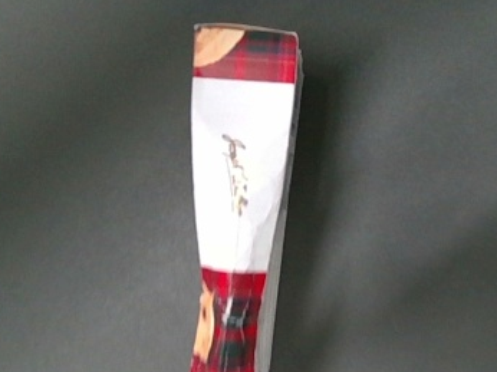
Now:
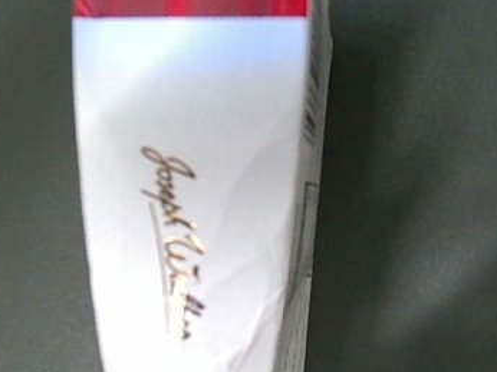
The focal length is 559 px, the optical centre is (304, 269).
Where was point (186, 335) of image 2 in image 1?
[240, 213]
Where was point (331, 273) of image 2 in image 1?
[297, 210]
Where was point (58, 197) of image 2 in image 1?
[132, 158]
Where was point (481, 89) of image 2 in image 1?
[387, 106]
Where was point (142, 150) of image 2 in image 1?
[223, 135]
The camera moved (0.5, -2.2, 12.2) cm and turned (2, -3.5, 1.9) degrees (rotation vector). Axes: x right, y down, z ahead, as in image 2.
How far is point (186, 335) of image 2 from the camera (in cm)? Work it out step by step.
Match in image 1: (240, 213)
Lens distortion: small
With the camera's turn undone = (240, 213) rotated by (-2, 3.5, -1.9) degrees = (273, 234)
Parallax in y = 234 - 335 = -101 px
Pixels from centre = 234 - 269 = -35 px
Depth = (focal length × move down - pixels from centre × move ahead) / parallax = (559 × (-2.2) - (-35) × 12.2) / (-101) = (-1229.8 - (-427)) / (-101) = -802.8 / (-101) = 7.9 cm
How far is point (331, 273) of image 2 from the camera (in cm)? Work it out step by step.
Match in image 1: (297, 210)
Lens distortion: small
With the camera's turn undone = (297, 210) rotated by (-2, 3.5, -1.9) degrees = (330, 229)
Parallax in y = 229 - 273 = -44 px
Pixels from centre = 229 - 269 = -40 px
Depth = (focal length × move down - pixels from centre × move ahead) / parallax = (559 × (-2.2) - (-40) × 12.2) / (-44) = (-1229.8 - (-488)) / (-44) = -741.8 / (-44) = 16.9 cm
